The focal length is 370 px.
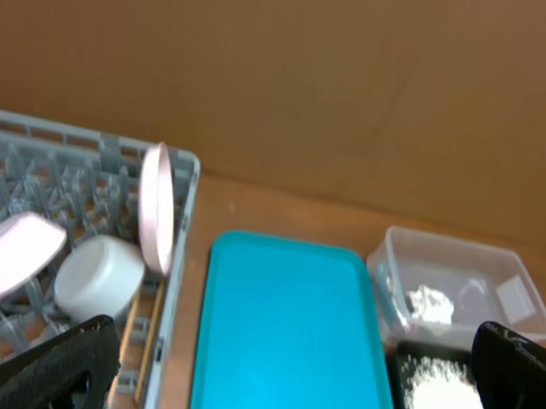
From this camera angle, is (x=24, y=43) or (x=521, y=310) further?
(x=521, y=310)

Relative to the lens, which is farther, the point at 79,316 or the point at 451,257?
the point at 451,257

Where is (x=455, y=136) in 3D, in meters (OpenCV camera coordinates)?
(0.355, -0.132, 0.696)

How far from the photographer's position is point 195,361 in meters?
0.526

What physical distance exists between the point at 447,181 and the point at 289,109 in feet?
1.286

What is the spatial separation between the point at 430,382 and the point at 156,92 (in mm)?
680

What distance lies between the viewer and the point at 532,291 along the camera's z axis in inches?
26.57

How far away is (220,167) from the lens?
77.0 centimetres

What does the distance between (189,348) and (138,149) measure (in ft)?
1.097

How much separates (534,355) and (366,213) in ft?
2.590

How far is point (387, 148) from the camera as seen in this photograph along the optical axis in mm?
719

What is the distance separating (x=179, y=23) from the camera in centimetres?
55.3

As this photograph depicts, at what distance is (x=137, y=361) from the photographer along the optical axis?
0.510 metres

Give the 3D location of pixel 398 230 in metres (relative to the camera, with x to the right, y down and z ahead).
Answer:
(0.235, 0.048, 0.677)

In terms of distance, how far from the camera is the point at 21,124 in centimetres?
60.4

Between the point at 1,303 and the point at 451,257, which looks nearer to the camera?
the point at 1,303

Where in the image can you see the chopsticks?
(126,339)

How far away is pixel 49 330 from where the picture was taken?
0.494m
